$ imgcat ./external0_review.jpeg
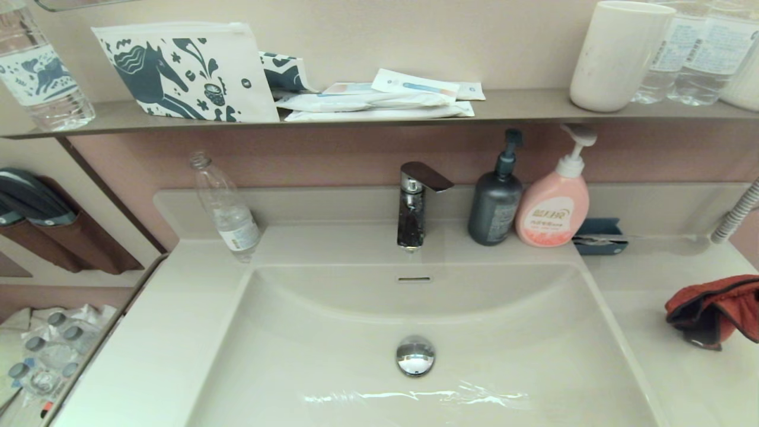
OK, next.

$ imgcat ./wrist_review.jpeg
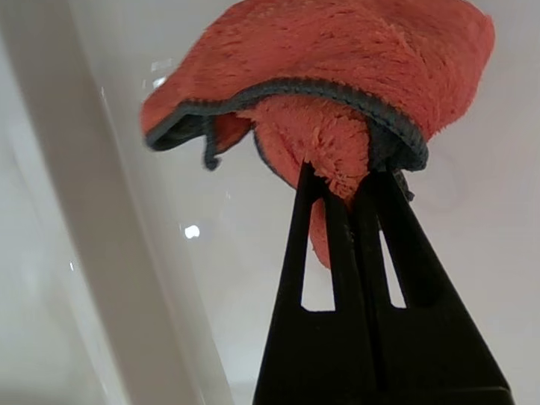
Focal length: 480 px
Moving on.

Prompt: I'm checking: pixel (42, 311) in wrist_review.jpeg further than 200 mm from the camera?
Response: yes

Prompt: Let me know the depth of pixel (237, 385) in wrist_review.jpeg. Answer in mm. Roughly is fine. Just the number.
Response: 320

